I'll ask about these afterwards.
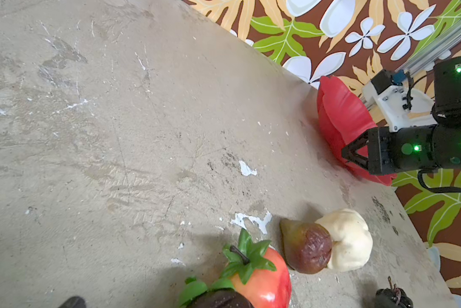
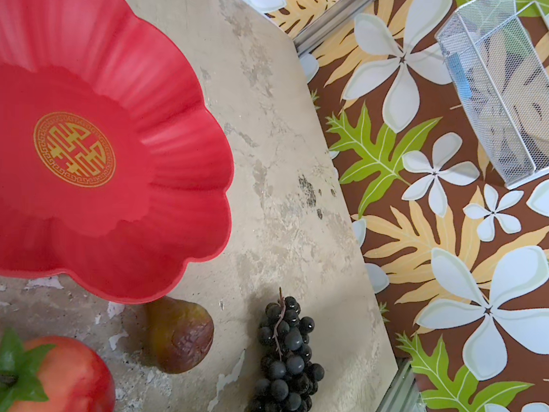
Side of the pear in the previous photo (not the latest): right.
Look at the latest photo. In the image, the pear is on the left.
